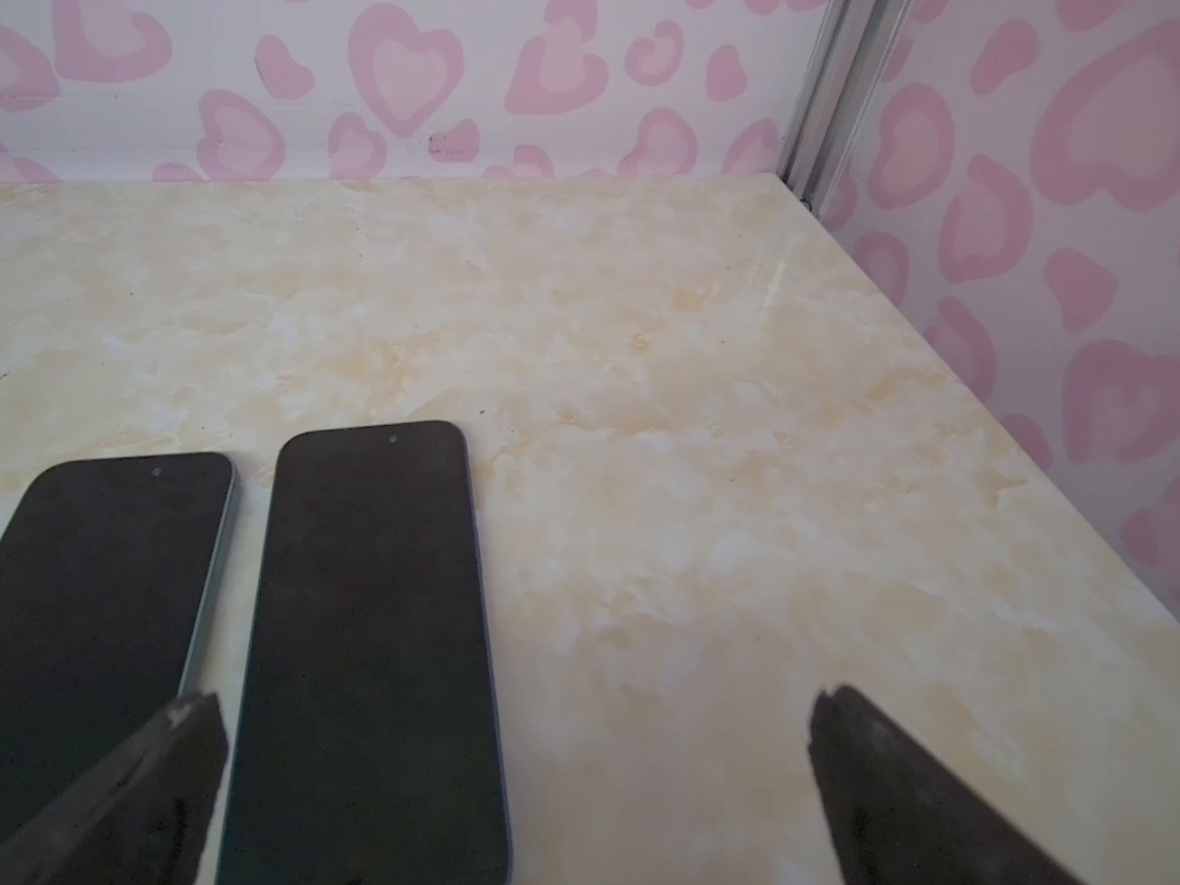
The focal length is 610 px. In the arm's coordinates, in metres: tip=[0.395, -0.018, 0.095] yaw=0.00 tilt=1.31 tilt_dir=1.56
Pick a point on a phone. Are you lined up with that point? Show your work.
Phone: pixel (365, 811)
Going straight down, the gripper lands at: (498, 864)
Gap right in the image: about -0.034 m
Gap up in the image: about 0.010 m
Image right, in the arm's axes = (cos(yaw), sin(yaw)) = (cos(0.00), sin(0.00)) = (1.000, 0.000)
Image up, in the arm's axes = (-sin(yaw), cos(yaw)) = (0.000, 1.000)
Move = gap right * image right + gap up * image up = -0.034 * (1.000, 0.000) + 0.010 * (0.000, 1.000) = (-0.034, 0.010) m
New position = tip + move = (0.395, -0.018) + (-0.034, 0.010) = (0.361, -0.008) m
Length of the move = sqrt((-0.034)^2 + 0.010^2) = 0.035 m
Lined up (within 0.02 m)? 0.035 >= 0.02, so no
